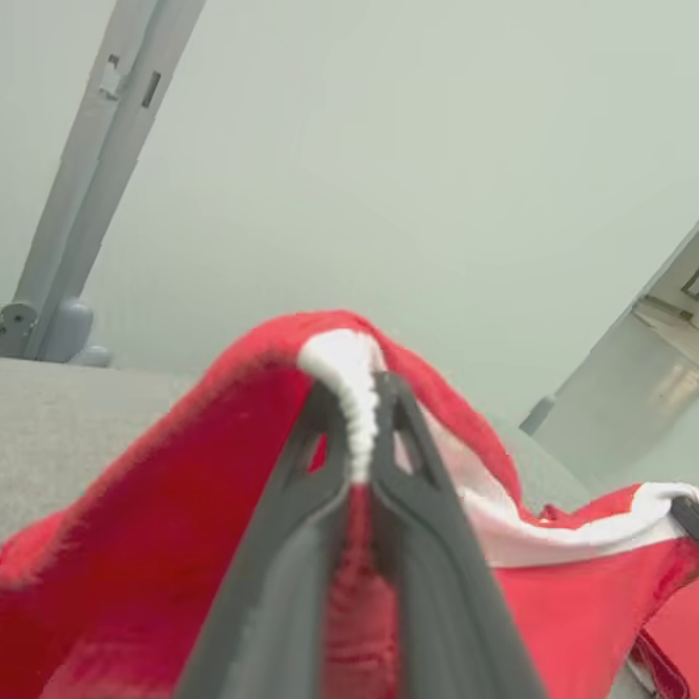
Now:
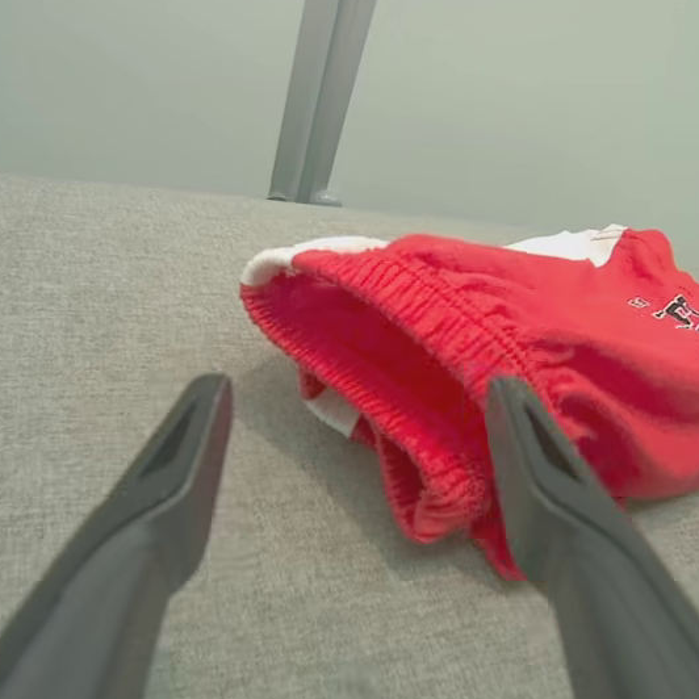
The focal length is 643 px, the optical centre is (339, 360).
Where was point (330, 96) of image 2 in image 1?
[92, 217]
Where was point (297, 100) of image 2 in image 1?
[57, 218]
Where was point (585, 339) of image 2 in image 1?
hidden
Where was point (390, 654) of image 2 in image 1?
out of view
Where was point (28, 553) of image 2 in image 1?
out of view
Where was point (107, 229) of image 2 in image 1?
out of view
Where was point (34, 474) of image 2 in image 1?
out of view
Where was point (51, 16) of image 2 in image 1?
out of view
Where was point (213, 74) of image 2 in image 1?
out of view
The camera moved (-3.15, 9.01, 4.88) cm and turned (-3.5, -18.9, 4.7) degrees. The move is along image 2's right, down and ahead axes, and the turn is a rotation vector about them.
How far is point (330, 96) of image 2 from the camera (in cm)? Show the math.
Match in image 1: (92, 217)
Lens distortion: small
Without the rotation = (92, 217) rotated by (3.5, 18.9, -4.7) degrees = (302, 198)
Parallax in y = 198 − 96 = 102 px
Pixels from centre = 198 − 360 = -162 px
Depth = (focal length × move down − pixels from centre × move ahead) ÷ parallax = (643 × 9.01 − (-162) × 4.88) ÷ 102 = (5793.43 − (-790.56)) ÷ 102 = 6583.99 ÷ 102 = 64.5 cm
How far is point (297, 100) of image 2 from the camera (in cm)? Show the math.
Match in image 1: (57, 218)
Lens distortion: small
Without the rotation = (57, 218) rotated by (3.5, 18.9, -4.7) degrees = (272, 204)
Parallax in y = 204 − 100 = 104 px
Pixels from centre = 204 − 360 = -156 px
Depth = (focal length × move down − pixels from centre × move ahead) ÷ parallax = (643 × 9.01 − (-156) × 4.88) ÷ 104 = (5793.43 − (-761.28)) ÷ 104 = 6554.71 ÷ 104 = 63.0 cm
